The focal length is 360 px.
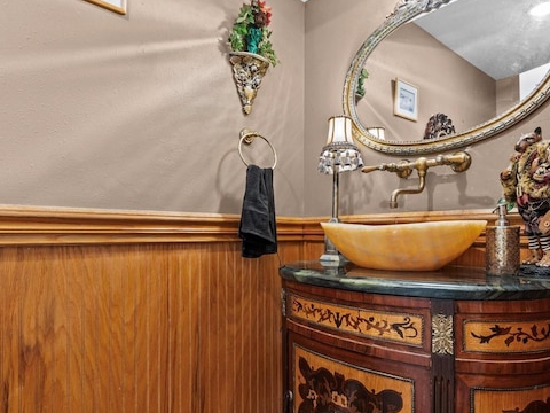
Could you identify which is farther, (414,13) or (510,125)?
(414,13)

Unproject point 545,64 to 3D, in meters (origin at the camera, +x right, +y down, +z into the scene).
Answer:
(0.87, -0.45, 1.13)

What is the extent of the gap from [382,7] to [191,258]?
4.45 feet

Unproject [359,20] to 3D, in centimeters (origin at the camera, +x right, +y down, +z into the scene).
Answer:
(39, -86, 170)

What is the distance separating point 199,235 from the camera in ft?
4.71

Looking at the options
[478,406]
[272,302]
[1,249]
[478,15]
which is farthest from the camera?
[272,302]

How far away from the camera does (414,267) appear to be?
103 centimetres

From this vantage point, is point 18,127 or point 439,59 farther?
point 439,59

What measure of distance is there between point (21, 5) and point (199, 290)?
1.07m

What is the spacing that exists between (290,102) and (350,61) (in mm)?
344

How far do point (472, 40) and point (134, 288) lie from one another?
1.52m

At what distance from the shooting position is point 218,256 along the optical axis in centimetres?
149

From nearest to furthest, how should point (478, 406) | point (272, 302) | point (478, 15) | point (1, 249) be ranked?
point (478, 406), point (1, 249), point (478, 15), point (272, 302)

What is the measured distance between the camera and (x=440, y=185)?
135cm

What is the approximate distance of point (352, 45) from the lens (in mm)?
1718

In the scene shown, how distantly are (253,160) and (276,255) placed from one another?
46 centimetres

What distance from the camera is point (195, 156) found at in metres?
1.47

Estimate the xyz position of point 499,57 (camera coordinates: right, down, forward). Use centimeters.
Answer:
(79, -52, 125)

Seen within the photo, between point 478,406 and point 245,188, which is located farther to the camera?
point 245,188

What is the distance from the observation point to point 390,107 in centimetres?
154

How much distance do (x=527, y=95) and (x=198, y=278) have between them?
134cm

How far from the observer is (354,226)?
3.56 feet

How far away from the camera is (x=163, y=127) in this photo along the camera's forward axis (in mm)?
1391
